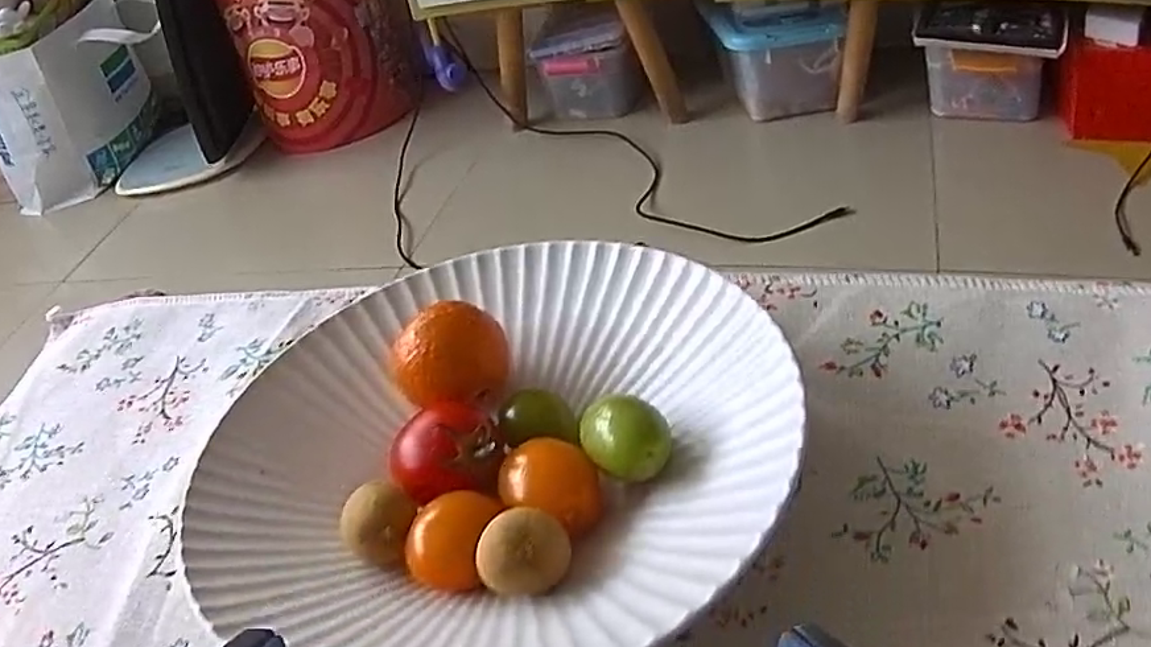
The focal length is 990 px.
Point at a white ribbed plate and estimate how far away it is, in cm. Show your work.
Pixel: (673, 365)
Edges: (189, 589), (800, 373)
Size in pixels = √((800 - 189)² + (589 - 373)²) = 648 px
Physical size ≈ 20.0 cm
Distance from the camera = focal length · physical size / size in pixels = 990 · 20.0 / 648 = 30.6 cm
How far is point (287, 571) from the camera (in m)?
0.306
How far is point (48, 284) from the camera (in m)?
1.338
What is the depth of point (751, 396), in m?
0.299
